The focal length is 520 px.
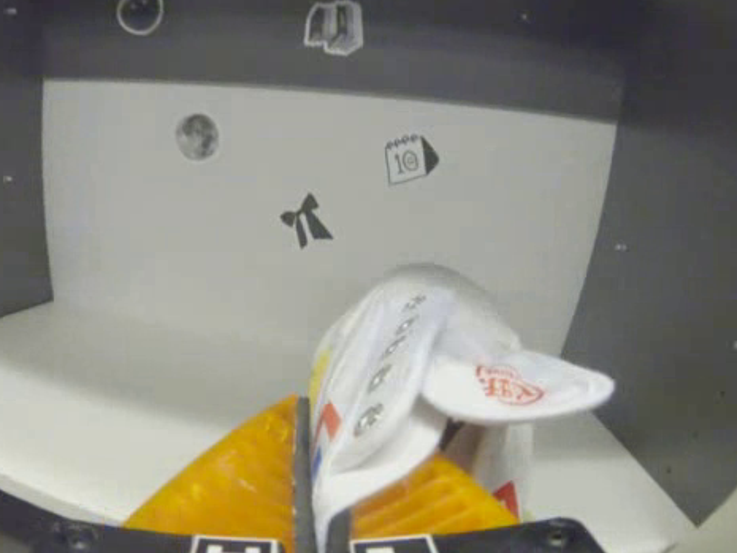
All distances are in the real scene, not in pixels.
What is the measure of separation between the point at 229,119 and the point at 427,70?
156 mm

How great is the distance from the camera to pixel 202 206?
39.1cm

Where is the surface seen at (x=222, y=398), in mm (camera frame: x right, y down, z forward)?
(-95, 96, 325)

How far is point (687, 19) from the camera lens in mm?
221

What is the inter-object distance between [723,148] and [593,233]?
0.577ft

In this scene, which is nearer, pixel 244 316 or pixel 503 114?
pixel 503 114

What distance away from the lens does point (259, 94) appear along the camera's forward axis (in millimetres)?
348

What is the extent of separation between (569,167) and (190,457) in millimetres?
337

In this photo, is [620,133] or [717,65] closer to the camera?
[717,65]

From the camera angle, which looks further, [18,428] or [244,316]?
[244,316]

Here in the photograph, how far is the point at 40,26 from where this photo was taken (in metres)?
0.316

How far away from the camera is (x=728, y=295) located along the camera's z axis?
202mm

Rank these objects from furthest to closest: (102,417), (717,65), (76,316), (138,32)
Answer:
(76,316)
(138,32)
(102,417)
(717,65)

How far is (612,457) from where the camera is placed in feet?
0.909

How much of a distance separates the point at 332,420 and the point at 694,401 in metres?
0.205

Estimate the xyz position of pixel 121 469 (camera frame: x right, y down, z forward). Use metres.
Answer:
(-0.119, 0.116, 0.218)

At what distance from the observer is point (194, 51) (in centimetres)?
33.5

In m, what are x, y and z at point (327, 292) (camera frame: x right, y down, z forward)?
(-0.033, 0.015, 0.415)

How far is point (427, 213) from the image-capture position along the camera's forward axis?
380mm

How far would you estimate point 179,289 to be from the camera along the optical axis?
426mm

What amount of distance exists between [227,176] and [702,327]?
34.7 cm

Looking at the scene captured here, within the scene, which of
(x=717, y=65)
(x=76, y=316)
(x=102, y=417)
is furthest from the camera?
(x=76, y=316)

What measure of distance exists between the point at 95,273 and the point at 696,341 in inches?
18.62
